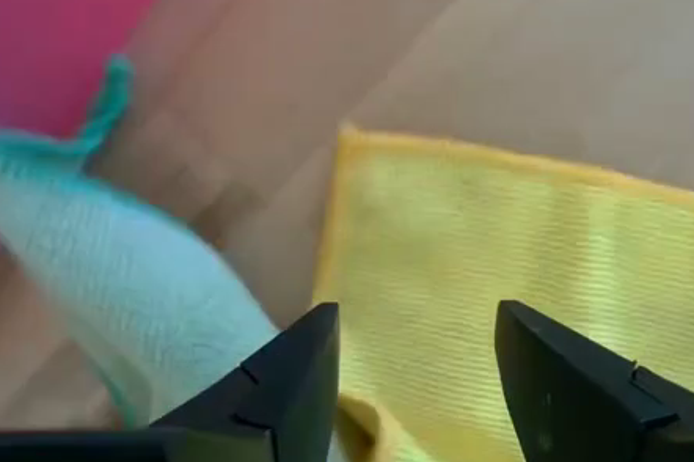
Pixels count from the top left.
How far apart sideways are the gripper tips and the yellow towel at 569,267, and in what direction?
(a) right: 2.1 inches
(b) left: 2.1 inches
a
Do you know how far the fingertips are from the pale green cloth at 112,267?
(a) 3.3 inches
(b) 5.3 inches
a
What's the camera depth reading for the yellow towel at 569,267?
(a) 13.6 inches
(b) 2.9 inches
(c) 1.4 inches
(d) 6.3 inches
d
